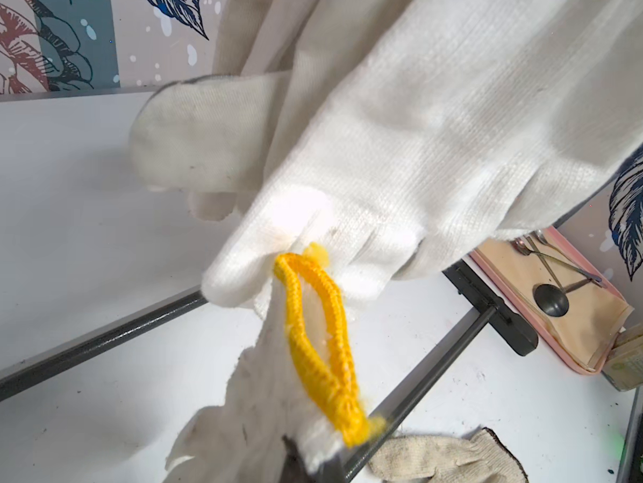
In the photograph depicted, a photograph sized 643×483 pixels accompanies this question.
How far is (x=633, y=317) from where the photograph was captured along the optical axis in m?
0.681

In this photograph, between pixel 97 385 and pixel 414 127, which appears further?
pixel 97 385

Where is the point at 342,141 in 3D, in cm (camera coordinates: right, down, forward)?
(0.6, -2.9, 11.5)

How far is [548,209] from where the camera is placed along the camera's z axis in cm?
13.7

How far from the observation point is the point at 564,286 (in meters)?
0.615

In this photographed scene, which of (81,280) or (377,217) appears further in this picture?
(81,280)

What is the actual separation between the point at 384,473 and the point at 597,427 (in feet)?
1.082

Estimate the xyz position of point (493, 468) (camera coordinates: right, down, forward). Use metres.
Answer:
(0.156, 0.194, 0.334)

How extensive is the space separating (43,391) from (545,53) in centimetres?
33.3

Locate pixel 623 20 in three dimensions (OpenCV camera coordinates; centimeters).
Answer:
(7.6, -5.2, 9.6)

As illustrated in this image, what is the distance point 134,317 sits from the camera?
1.004 feet

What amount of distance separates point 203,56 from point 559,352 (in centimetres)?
66.7

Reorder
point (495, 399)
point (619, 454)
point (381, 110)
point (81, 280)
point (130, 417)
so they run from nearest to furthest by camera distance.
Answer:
point (381, 110) < point (130, 417) < point (81, 280) < point (495, 399) < point (619, 454)

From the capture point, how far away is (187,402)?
0.931 feet

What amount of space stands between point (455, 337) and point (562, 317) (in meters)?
0.220

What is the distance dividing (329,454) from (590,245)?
2.622ft

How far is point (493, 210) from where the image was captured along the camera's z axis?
13.6 cm

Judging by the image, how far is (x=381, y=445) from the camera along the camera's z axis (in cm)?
32.1

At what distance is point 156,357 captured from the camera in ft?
0.963

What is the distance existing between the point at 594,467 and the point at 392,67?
518 mm

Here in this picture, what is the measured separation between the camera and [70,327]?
281mm

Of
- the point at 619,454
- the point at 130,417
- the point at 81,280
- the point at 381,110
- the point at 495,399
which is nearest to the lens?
the point at 381,110

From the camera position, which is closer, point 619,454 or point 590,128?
point 590,128
